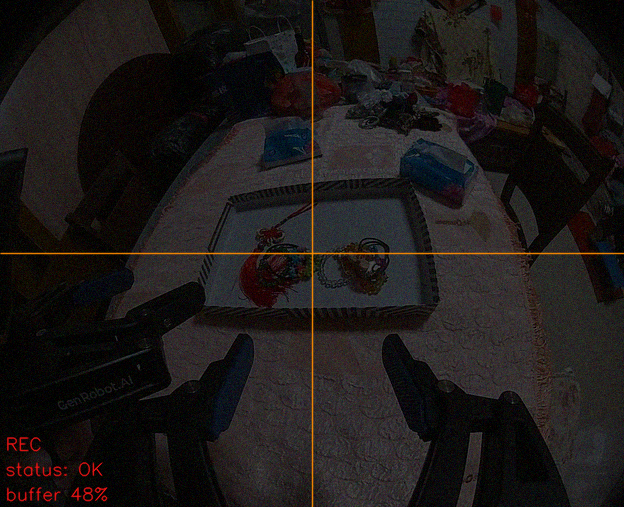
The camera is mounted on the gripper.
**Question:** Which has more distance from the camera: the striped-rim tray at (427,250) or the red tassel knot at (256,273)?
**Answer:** the red tassel knot

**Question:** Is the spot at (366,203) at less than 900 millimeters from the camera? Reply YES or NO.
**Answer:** YES

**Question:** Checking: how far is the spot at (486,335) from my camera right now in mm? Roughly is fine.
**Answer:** 243 millimeters

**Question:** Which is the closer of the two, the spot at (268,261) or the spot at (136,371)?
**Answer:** the spot at (136,371)

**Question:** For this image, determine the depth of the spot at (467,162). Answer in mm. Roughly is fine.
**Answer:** 332 millimeters

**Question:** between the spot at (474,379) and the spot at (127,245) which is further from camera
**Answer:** the spot at (127,245)

